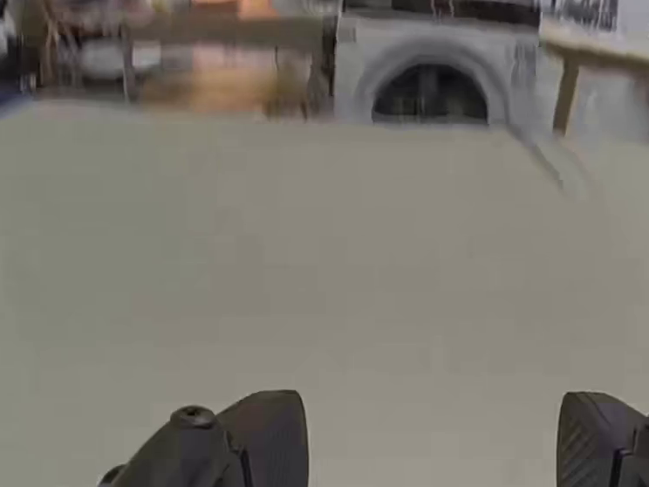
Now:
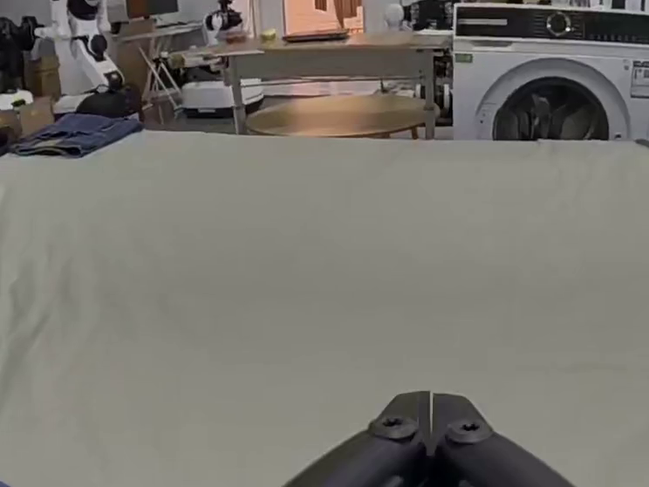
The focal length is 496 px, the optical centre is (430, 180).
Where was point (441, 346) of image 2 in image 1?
[267, 326]
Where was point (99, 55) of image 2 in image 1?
[0, 15]
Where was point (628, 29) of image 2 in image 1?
[512, 16]
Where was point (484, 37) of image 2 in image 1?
[369, 16]
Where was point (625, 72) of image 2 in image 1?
[507, 59]
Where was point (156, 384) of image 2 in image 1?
[15, 355]
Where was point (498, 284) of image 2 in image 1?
[332, 268]
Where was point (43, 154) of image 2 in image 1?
out of view
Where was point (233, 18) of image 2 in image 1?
out of view
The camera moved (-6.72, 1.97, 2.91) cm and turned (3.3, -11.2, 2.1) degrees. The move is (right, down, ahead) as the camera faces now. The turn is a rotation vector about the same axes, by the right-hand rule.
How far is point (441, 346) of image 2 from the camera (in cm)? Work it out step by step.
In image 1: (267, 326)
Lens distortion: too large to triangulate
Depth ≈ 39.8 cm
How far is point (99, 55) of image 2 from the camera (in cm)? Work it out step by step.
In image 1: (0, 15)
Lens distortion: too large to triangulate
Depth ≈ 322.4 cm
